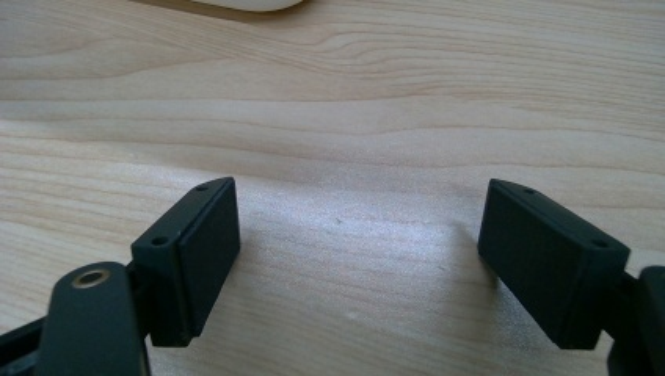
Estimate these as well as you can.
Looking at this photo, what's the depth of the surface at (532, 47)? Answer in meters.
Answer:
roughly 0.143 m
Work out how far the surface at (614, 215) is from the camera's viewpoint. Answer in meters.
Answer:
roughly 0.107 m
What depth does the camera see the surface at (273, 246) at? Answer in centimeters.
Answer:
roughly 10.2 cm
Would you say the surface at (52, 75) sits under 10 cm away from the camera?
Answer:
no
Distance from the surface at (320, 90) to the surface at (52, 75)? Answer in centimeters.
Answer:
roughly 10.7 cm
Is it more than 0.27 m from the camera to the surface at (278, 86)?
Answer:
no
